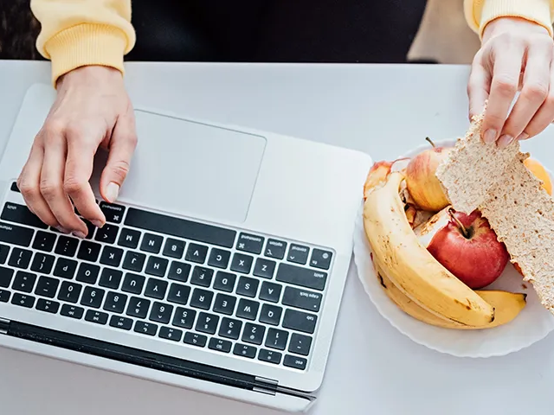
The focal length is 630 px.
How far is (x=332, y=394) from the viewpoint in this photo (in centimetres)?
65

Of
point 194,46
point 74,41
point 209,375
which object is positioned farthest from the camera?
point 194,46

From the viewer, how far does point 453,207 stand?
1.95 ft

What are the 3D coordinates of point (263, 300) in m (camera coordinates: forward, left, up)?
(0.65, 0.01, -0.10)

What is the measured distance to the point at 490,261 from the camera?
596 millimetres

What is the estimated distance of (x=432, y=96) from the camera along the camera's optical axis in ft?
2.40

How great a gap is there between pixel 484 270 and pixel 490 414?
0.52ft

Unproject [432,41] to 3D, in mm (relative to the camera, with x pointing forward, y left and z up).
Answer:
(1209, -299, 320)

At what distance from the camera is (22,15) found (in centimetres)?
116

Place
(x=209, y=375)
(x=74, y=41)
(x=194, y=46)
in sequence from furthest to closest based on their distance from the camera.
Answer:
(x=194, y=46)
(x=74, y=41)
(x=209, y=375)

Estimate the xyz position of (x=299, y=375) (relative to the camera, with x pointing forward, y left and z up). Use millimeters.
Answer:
(629, -23, -168)

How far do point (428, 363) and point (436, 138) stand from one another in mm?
252

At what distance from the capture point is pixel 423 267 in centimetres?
57

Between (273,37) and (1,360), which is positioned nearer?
(1,360)

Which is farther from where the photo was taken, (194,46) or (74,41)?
(194,46)

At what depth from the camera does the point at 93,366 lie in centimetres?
62

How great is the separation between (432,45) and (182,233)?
747 millimetres

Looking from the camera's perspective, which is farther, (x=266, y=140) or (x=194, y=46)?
(x=194, y=46)

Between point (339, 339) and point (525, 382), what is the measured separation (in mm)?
195

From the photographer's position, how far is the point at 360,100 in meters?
0.74

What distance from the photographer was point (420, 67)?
2.42 ft

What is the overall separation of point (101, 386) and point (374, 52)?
29.4 inches

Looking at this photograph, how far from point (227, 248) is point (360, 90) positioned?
25 cm
